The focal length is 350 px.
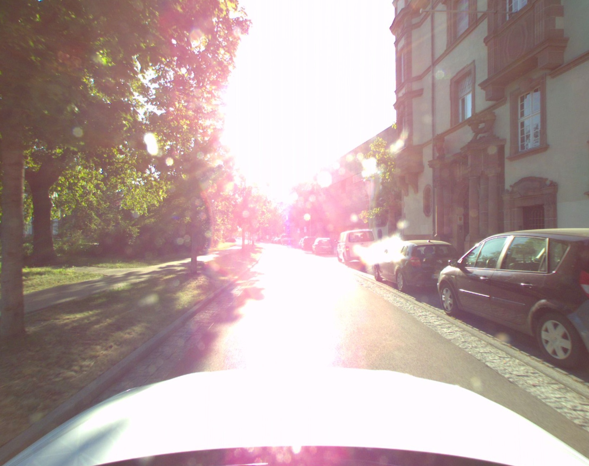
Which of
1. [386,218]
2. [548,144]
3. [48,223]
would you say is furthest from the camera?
[386,218]

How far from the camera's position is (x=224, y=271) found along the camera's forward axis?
46.7 feet

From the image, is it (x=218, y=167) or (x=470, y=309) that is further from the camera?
(x=218, y=167)

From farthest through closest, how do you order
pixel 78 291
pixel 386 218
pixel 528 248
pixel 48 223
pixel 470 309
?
pixel 386 218
pixel 48 223
pixel 78 291
pixel 470 309
pixel 528 248

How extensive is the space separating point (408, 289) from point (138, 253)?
16.4m

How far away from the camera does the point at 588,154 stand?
10.5 metres

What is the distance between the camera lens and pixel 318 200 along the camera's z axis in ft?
251

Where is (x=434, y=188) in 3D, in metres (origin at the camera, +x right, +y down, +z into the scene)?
(7.70, -2.43, 19.22)

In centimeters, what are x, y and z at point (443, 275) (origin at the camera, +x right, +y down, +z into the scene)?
(297, 84, 698)

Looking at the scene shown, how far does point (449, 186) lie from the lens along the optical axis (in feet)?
57.7

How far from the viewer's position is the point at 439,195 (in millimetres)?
17515

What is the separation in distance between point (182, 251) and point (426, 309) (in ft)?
81.3

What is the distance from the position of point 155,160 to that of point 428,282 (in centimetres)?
938

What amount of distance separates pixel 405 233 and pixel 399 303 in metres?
15.9

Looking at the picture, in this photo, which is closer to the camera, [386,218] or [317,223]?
[386,218]

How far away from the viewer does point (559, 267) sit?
421 centimetres

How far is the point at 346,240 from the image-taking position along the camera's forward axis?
64.1 feet

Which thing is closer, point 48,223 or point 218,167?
point 218,167

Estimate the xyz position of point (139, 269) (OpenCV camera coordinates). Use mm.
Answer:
(-6479, 1514, 14245)

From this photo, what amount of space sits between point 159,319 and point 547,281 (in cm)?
582

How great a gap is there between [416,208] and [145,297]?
698 inches

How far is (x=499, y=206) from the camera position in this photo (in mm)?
14546

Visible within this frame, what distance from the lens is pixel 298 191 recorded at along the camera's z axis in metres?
70.9
